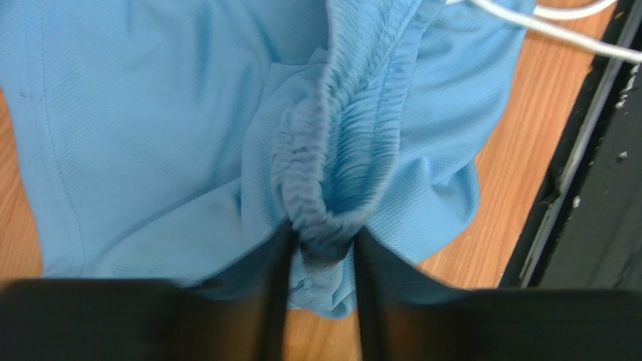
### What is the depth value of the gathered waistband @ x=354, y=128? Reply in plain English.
Seen from the camera, the gathered waistband @ x=354, y=128 lies at a depth of 165 mm.

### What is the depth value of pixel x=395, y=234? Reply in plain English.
Seen from the camera, pixel x=395, y=234 lies at a depth of 183 mm.

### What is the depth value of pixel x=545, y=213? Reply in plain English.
Seen from the camera, pixel x=545, y=213 lies at a depth of 245 mm.

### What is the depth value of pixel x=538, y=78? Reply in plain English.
Seen from the camera, pixel x=538, y=78 lies at a depth of 213 mm.

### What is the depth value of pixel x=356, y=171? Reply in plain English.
Seen from the camera, pixel x=356, y=171 lies at a depth of 160 mm.

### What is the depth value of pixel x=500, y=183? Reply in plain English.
Seen from the camera, pixel x=500, y=183 lies at a depth of 228 mm.

